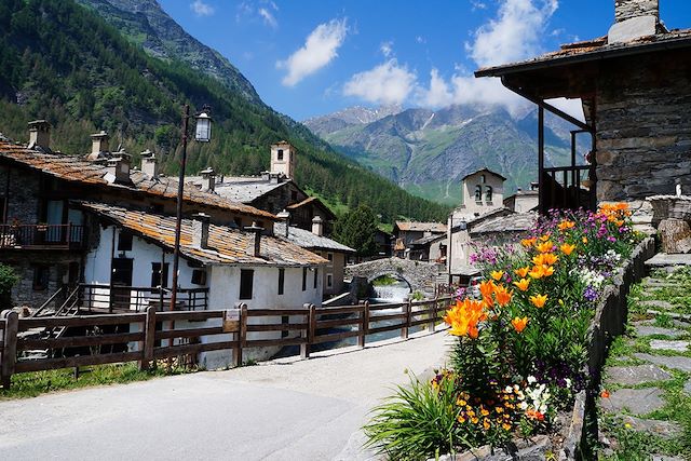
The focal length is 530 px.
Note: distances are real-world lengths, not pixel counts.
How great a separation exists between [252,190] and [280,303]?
3118 centimetres

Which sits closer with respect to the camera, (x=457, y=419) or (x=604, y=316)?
(x=457, y=419)

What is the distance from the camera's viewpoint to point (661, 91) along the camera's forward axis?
9.88 metres

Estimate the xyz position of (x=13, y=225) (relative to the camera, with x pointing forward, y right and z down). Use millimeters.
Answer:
(22938, -14490, -236)

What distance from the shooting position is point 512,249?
7.76 metres

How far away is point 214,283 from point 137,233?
3359 millimetres

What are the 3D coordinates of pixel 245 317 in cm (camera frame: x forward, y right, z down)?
(1033, -196, 172)

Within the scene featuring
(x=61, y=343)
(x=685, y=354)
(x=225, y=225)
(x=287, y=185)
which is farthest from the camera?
(x=287, y=185)

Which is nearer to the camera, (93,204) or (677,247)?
(677,247)

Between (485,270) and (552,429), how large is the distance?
133 inches

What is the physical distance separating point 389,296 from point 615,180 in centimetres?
3987

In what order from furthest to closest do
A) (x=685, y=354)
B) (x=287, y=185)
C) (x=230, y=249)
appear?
1. (x=287, y=185)
2. (x=230, y=249)
3. (x=685, y=354)

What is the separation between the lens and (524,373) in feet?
14.3

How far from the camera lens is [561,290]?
5.65m

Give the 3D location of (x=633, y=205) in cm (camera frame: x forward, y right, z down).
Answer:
(991, 543, -47)

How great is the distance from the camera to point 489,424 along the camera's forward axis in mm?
3934

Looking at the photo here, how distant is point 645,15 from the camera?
1059 centimetres

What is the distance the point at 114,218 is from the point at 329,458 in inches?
687

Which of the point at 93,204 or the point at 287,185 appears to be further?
the point at 287,185

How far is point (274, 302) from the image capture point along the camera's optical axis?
2308 centimetres

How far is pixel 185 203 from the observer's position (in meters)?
27.2

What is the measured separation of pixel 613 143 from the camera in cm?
1023

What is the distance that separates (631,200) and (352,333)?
7.04 m
